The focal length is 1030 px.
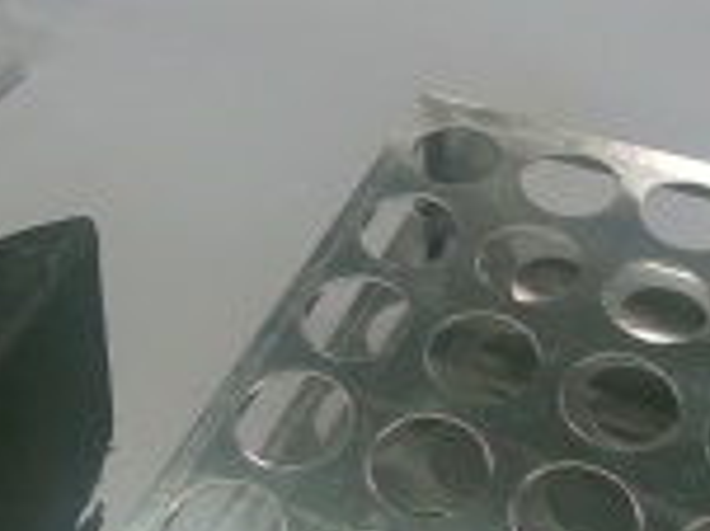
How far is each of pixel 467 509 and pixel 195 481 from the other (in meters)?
0.042

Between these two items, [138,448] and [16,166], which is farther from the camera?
[16,166]

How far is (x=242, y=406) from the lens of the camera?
0.552 feet

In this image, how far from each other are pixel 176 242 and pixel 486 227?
0.129 metres

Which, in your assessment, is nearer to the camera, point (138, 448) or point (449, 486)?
point (449, 486)

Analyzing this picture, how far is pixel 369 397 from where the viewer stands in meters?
0.169

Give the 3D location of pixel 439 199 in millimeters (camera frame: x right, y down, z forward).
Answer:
(16, -13, 198)

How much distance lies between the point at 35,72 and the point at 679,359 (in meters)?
0.262

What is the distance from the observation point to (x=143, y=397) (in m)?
0.260

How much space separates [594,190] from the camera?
19.8 cm

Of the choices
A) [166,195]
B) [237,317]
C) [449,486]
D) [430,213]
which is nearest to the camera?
[449,486]

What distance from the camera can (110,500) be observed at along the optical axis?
0.239 m

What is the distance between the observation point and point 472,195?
198 mm

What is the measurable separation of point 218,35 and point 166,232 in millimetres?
98

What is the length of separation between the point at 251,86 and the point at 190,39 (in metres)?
0.037

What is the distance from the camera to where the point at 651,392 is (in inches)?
6.50

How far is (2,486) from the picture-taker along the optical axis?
0.076 metres

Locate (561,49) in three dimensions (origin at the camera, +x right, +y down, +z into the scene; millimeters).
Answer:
(71, -74, 352)

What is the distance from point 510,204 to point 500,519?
67 millimetres

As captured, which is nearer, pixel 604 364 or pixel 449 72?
pixel 604 364

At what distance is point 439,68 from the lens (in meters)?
0.348

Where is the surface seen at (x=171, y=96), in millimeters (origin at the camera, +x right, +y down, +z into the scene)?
(-61, -56, 343)

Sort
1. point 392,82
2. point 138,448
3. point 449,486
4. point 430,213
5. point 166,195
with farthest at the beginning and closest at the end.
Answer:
point 392,82 → point 166,195 → point 138,448 → point 430,213 → point 449,486
